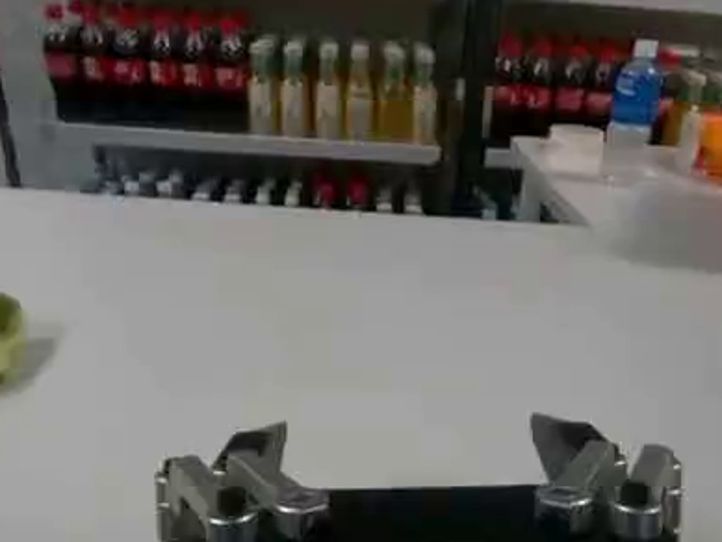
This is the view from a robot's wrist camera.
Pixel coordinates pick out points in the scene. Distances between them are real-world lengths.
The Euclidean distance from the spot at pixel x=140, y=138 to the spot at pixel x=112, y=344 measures 1.1 metres.
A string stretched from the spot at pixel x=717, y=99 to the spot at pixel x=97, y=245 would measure 1.4 metres.
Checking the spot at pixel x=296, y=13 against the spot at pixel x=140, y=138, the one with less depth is the spot at pixel x=140, y=138.
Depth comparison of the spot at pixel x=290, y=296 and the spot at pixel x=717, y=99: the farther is the spot at pixel x=717, y=99.
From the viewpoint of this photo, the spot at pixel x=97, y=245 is 0.6 metres away.
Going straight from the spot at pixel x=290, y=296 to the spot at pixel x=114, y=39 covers 1.1 metres.
